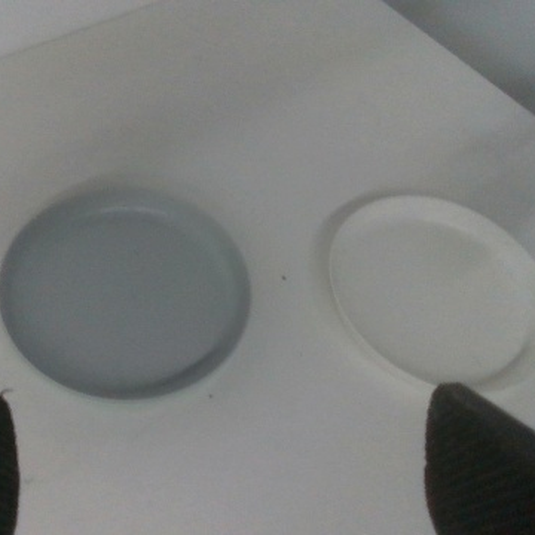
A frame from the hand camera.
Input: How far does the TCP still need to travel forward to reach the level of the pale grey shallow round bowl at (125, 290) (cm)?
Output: 39.1
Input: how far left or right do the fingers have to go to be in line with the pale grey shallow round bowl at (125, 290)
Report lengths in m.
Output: left 0.060
